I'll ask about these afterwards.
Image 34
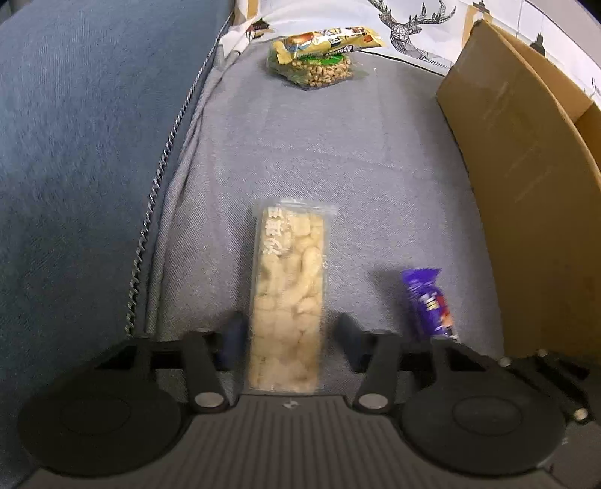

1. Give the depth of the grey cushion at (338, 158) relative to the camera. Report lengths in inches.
approx. 8.8 in
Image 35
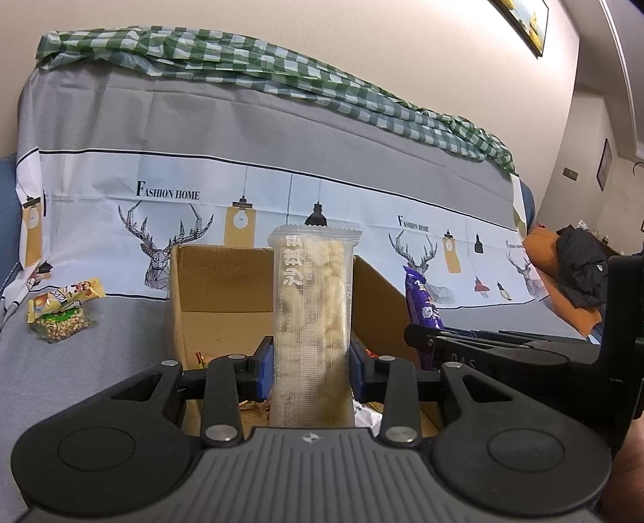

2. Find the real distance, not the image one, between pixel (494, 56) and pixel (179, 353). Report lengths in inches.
approx. 59.9 in
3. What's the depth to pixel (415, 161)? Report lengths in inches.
approx. 31.8 in
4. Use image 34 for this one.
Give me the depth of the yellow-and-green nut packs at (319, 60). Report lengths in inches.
approx. 9.3 in
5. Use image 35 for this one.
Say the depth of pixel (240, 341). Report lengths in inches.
approx. 14.8 in
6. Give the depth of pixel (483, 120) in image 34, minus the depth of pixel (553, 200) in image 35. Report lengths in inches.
-60.8 in
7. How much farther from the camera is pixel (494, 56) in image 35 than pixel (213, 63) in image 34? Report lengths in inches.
28.8 in
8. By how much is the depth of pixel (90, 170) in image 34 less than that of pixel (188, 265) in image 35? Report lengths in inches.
10.6 in
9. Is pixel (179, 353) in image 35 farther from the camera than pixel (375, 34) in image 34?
nope
